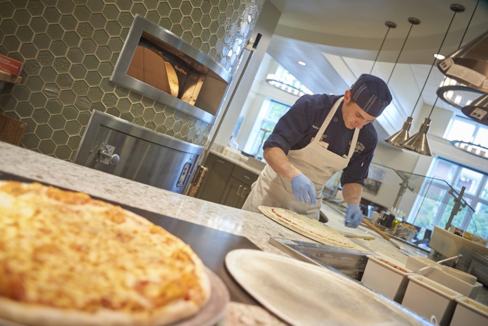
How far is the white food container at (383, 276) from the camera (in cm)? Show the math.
Edges: (364, 267), (406, 287)
Actual size ≈ 17.7 cm
Size in the image = √((406 − 364)² + (287 − 267)²) = 47 px
Focal length ≈ 390 px
Depth = focal length × actual size / size in the image = 390 × 17.7 / 47 = 146.9 cm
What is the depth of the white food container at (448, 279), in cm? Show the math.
Edges: (407, 257), (479, 290)
Actual size ≈ 32.5 cm
Size in the image = √((479 − 407)² + (290 − 257)²) = 79 px
Depth = focal length × actual size / size in the image = 390 × 32.5 / 79 = 160.4 cm
